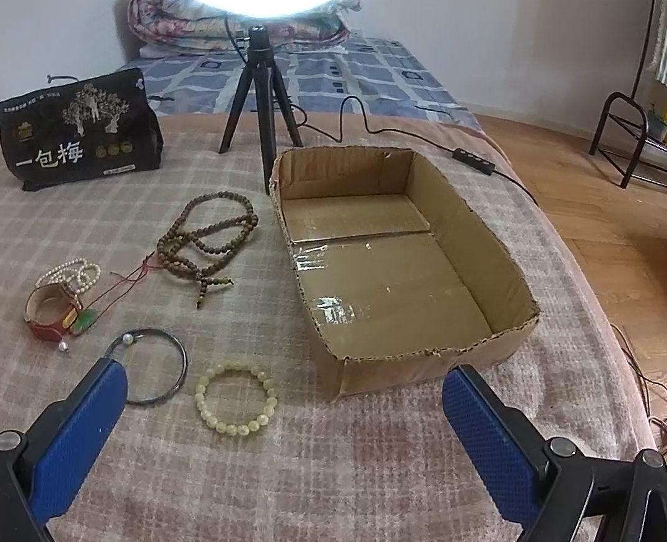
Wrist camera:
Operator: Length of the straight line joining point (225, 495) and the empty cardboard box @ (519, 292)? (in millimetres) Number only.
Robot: 257
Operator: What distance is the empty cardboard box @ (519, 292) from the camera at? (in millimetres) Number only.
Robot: 278
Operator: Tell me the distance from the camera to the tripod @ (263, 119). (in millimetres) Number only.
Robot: 421
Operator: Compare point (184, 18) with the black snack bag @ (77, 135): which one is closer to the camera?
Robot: black snack bag @ (77, 135)
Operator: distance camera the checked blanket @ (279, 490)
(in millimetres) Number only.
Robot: 210
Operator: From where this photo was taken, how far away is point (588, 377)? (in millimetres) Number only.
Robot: 282
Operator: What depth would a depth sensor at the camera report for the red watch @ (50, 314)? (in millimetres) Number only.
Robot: 276
